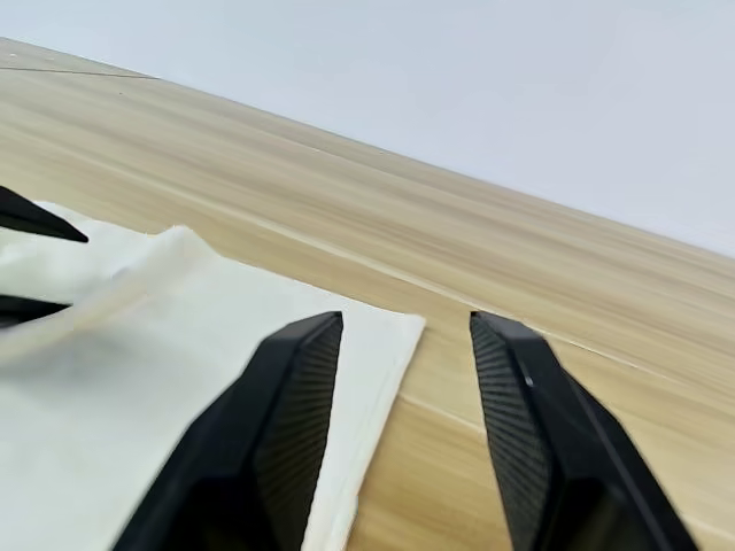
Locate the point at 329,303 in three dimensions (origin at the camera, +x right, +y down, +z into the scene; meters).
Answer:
(-0.033, 0.006, 0.252)

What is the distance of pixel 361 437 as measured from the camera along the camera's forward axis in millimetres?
175

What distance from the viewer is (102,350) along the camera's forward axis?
19.3 centimetres

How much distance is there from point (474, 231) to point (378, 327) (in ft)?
0.71

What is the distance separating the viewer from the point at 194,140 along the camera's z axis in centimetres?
45.8

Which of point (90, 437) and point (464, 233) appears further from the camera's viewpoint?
point (464, 233)

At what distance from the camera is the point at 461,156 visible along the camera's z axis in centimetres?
51.1

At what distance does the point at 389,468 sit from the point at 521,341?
12.1 cm

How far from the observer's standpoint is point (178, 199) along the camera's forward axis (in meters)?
0.33

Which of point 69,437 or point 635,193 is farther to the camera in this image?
point 635,193

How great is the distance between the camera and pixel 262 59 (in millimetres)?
518

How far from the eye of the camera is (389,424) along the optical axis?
18.3 centimetres

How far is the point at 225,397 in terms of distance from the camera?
0.200 feet

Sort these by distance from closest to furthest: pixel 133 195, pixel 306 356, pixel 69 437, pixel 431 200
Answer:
pixel 306 356 → pixel 69 437 → pixel 133 195 → pixel 431 200

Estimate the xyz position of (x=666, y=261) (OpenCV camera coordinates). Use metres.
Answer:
(0.362, -0.043, 0.431)

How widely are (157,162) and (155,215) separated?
12.3 centimetres

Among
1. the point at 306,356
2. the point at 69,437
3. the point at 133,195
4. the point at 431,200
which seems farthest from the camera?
the point at 431,200

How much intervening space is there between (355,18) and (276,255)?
0.37m

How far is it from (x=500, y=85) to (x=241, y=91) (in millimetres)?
394

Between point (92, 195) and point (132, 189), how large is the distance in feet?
0.11

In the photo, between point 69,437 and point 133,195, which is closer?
point 69,437

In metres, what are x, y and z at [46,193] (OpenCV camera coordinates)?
(-0.283, -0.089, 0.298)

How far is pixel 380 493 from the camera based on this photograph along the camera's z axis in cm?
15.6
